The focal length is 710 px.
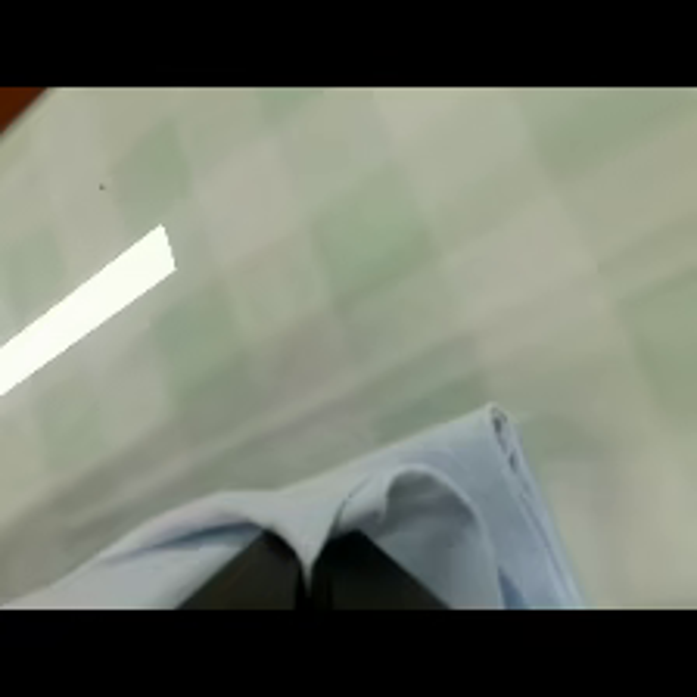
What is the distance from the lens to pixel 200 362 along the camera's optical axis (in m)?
0.286

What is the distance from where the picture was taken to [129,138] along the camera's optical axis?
0.324 metres

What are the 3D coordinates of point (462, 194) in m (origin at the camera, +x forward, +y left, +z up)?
(0.232, -0.052, 0.063)

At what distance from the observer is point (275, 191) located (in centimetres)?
27.5

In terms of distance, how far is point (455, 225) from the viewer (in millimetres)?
232

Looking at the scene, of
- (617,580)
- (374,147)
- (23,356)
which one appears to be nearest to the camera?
(617,580)

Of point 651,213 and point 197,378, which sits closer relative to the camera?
point 651,213

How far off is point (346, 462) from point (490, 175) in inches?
4.13

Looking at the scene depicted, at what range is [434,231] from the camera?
0.236 meters

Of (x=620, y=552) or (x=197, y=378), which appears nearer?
(x=620, y=552)

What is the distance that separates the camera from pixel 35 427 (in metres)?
0.338

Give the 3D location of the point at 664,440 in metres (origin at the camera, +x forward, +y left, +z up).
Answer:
(0.190, -0.096, -0.014)

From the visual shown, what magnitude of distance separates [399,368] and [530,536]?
0.221 feet

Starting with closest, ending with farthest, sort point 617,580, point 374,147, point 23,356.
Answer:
point 617,580, point 374,147, point 23,356

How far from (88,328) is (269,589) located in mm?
218

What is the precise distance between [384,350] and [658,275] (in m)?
0.085

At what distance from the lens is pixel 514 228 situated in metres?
0.221

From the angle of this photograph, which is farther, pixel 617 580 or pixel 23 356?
pixel 23 356

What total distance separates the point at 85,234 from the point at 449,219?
18.1 cm

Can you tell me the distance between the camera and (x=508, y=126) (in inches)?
8.90

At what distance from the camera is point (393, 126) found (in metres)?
0.249

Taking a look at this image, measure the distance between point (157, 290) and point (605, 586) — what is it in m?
0.205

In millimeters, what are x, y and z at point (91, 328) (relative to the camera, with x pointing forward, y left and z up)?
(324, 96, 27)
